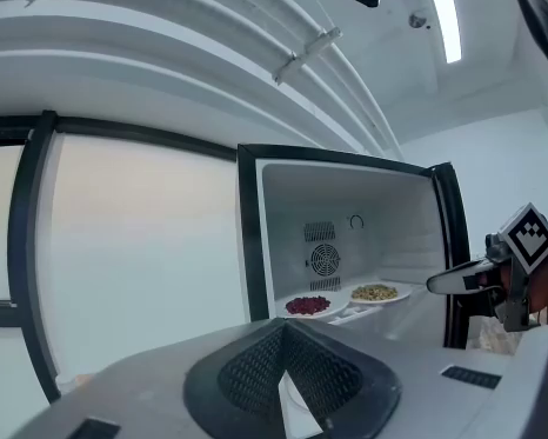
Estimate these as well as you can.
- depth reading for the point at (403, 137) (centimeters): 225.7
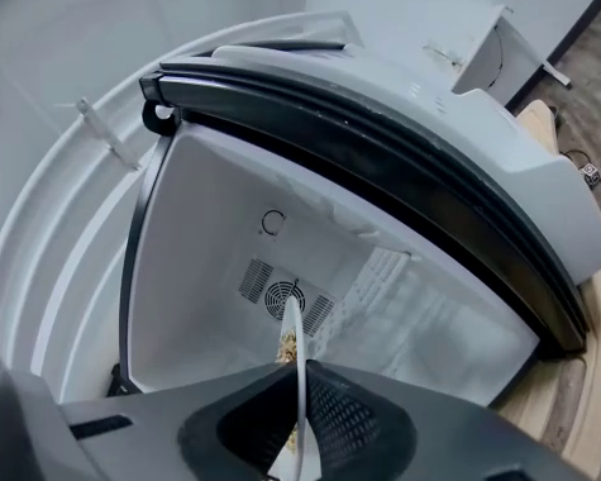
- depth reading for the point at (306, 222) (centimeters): 33.9
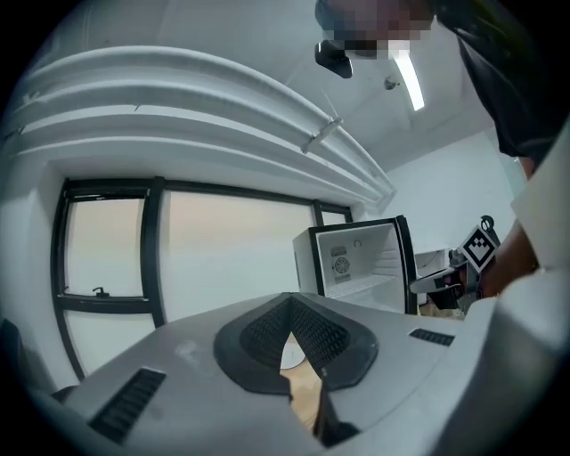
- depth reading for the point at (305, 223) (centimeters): 156.9
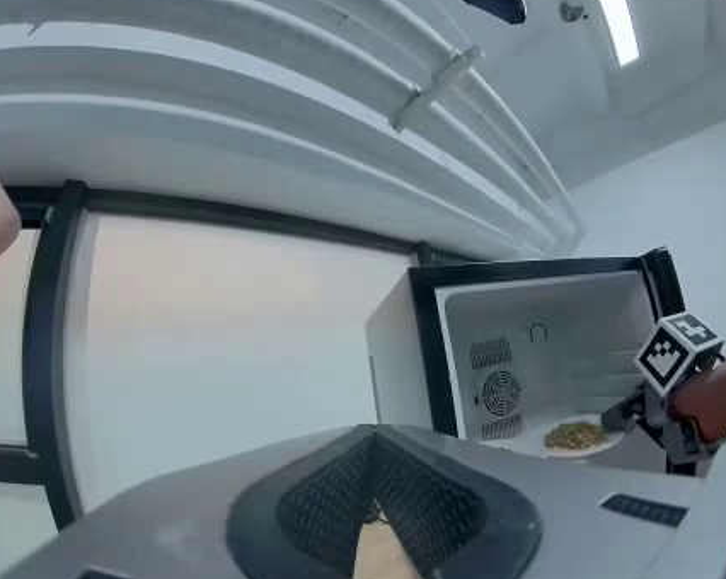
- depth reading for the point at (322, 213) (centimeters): 110.8
